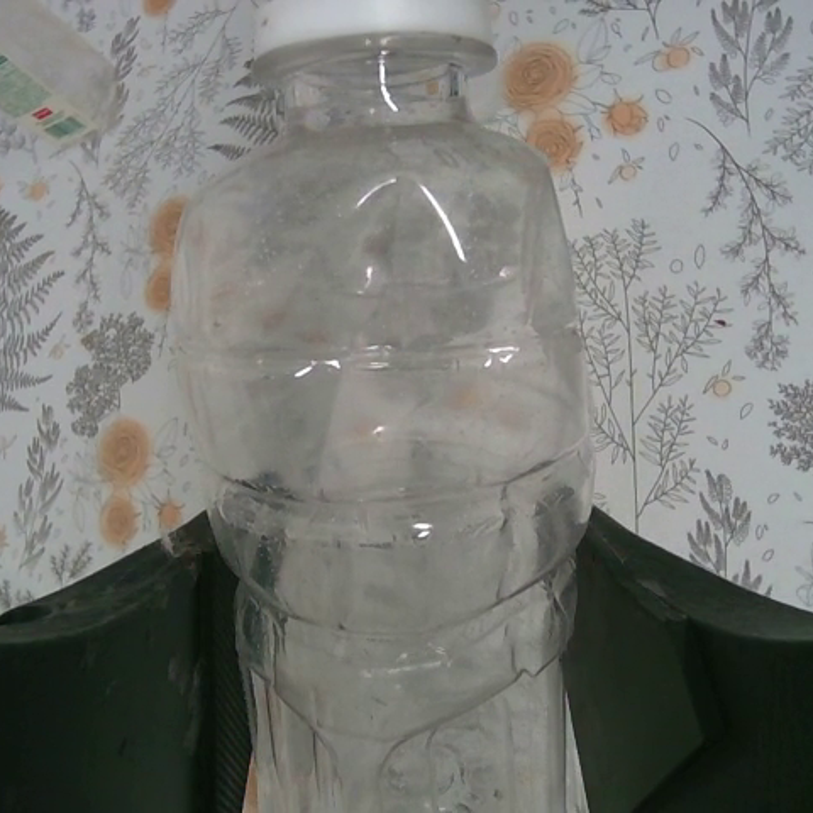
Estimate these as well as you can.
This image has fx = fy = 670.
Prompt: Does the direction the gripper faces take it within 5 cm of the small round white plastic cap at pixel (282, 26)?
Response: no

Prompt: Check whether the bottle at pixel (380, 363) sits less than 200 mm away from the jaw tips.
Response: yes

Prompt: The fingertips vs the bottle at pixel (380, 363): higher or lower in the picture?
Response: lower

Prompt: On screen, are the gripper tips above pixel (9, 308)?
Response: no

